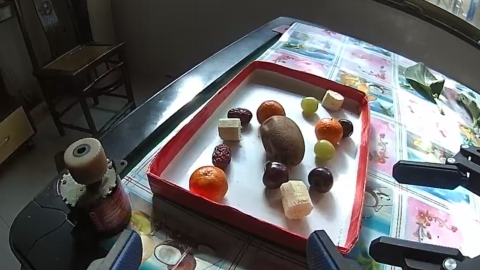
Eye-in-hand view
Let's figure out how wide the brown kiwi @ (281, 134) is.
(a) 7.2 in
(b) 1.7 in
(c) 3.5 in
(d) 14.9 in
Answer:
(b) 1.7 in
